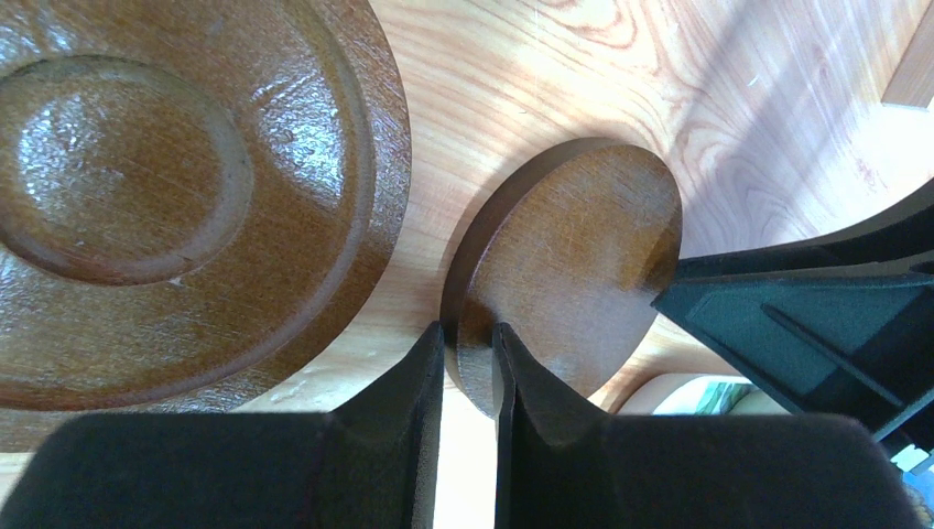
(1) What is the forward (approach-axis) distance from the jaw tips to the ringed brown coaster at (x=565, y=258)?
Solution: Around 22 millimeters
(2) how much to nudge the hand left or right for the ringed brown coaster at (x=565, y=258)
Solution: 30 millimeters to the right
